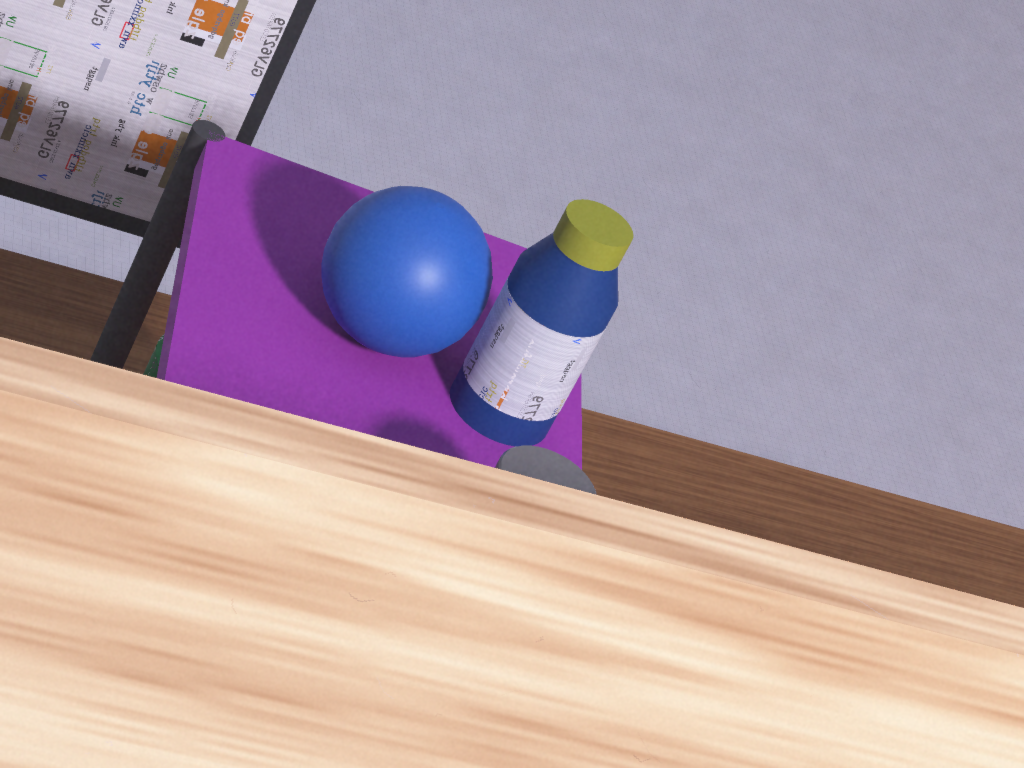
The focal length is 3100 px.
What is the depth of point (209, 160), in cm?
136.8
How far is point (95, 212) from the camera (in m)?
1.64
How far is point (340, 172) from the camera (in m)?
3.24
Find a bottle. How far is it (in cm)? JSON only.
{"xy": [543, 327], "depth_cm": 126.0}
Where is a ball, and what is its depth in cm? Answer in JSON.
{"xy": [406, 271], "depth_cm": 126.1}
